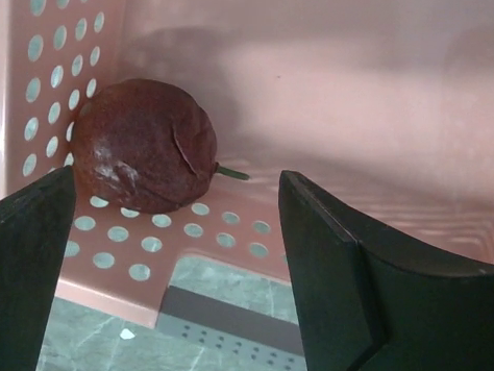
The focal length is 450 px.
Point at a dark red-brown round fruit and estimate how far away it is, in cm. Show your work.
Position in the image: (145, 139)
Opposite edges: (76, 121), (216, 168)
Span in the image = √((216 - 76)² + (168 - 121)²) = 148 px
True span ≈ 6.1 cm
Distance = focal length · true span / span in the image = 450 · 6.1 / 148 = 18.5 cm
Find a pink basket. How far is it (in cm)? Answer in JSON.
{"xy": [380, 14], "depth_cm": 18.4}
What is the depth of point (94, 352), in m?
0.305
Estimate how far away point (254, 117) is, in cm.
21.2
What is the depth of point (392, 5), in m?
0.182
